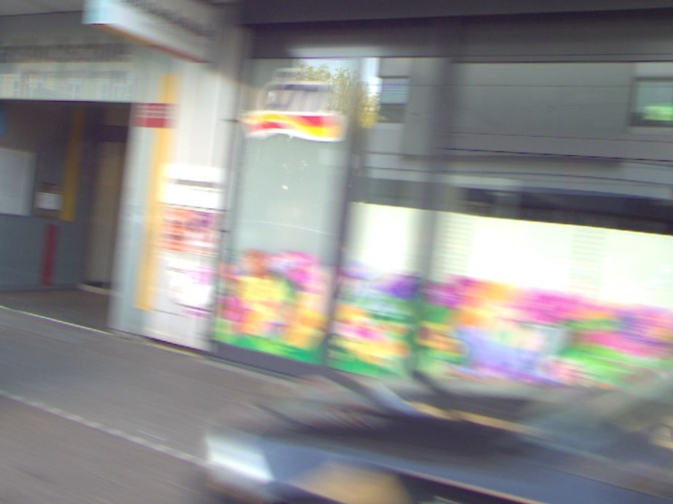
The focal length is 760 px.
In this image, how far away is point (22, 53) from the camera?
8.93 m

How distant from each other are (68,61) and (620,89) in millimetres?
5887

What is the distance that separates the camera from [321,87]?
22.8 ft

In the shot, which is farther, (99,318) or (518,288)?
(99,318)

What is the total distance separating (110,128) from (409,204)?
5517 mm

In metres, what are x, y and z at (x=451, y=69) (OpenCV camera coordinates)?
(0.94, -1.44, 6.27)

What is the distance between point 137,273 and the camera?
26.1ft

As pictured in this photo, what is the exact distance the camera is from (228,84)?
295 inches

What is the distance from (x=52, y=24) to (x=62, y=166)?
249 centimetres

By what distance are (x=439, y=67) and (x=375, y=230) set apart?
5.25 ft

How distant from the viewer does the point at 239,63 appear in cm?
741

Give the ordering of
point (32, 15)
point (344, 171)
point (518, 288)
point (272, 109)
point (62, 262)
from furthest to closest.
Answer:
1. point (62, 262)
2. point (32, 15)
3. point (272, 109)
4. point (344, 171)
5. point (518, 288)

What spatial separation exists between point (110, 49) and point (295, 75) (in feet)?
7.96

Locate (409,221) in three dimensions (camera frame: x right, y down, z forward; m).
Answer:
(0.62, -0.25, 6.59)

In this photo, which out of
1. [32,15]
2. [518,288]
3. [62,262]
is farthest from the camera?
[62,262]

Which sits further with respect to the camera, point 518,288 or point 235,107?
point 235,107

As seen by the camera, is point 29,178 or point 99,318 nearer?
point 99,318

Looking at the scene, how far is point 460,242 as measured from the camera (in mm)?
6393

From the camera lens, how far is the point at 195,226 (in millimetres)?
7557

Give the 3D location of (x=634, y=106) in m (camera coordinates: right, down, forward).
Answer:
(2.95, -1.39, 7.66)

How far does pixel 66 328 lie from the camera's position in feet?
27.3

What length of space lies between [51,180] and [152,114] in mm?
3424

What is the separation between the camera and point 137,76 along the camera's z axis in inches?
316
